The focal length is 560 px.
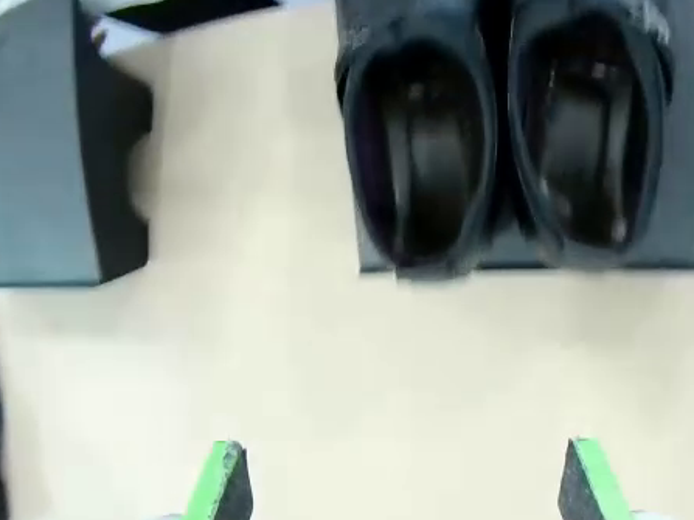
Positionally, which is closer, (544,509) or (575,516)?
(575,516)

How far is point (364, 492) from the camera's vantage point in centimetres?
40.2

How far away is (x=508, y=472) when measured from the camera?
36.6 centimetres

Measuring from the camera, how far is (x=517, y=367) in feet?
1.204

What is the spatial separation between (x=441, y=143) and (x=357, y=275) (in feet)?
0.600

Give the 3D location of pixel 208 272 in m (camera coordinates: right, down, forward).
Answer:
(-0.113, 0.009, 0.449)

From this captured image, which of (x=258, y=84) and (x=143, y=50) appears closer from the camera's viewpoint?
(x=258, y=84)

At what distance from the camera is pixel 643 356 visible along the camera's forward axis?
0.338 meters

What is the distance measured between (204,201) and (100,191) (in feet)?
0.283

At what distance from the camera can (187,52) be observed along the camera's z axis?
18.32 inches

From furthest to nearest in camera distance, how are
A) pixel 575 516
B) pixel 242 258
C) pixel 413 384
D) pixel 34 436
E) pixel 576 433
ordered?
pixel 34 436, pixel 242 258, pixel 413 384, pixel 576 433, pixel 575 516

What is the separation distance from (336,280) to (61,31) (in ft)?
0.957

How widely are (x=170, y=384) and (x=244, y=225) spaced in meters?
0.153

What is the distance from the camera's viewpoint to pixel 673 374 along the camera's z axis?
0.331m

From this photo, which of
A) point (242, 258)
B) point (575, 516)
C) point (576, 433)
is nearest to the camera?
point (575, 516)

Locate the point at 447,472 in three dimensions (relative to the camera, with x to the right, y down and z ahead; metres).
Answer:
(0.072, 0.153, 0.381)

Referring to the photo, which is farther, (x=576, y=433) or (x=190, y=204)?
(x=190, y=204)

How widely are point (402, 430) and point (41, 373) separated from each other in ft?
1.257

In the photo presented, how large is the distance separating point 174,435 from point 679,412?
0.405 m

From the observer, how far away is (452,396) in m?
0.381

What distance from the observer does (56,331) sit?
0.512 meters

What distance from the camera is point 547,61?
0.213 meters

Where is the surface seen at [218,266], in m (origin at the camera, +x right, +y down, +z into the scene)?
(-0.104, 0.004, 0.447)
